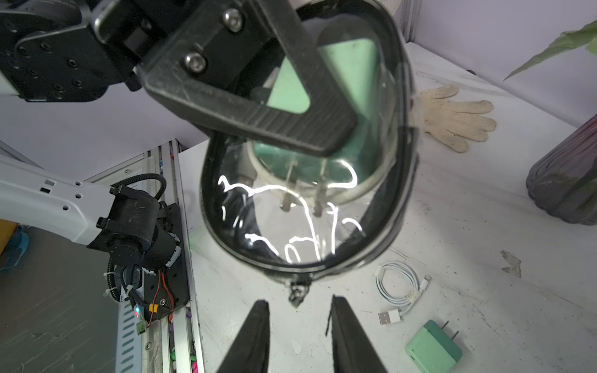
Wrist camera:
Q: Find the depth of the marble table at <514, 317>. Report lengths in m.
A: 0.30m
Q: Is the gap between the camera and the mint green adapter at <347, 62> smaller than 0.033m?
A: no
Q: Work out how far the spot at pixel <500, 372> is from the camera's viewpoint. Report lengths in m.
A: 0.28m
